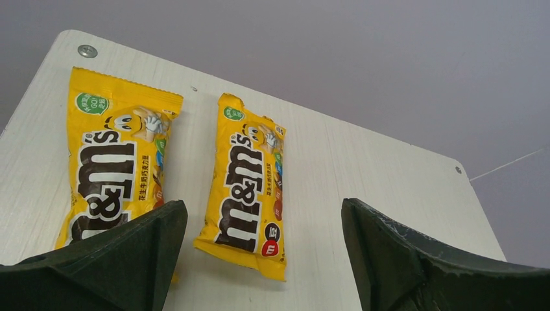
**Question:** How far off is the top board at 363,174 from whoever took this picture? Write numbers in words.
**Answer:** twenty-nine centimetres

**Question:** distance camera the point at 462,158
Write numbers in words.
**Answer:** sixty-four centimetres

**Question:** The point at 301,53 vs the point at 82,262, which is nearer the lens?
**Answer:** the point at 82,262

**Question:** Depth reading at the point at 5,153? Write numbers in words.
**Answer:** fifteen centimetres

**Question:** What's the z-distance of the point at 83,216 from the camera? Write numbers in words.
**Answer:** thirteen centimetres

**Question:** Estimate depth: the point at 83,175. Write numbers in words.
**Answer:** fourteen centimetres

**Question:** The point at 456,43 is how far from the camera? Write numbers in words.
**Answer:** thirty-seven centimetres

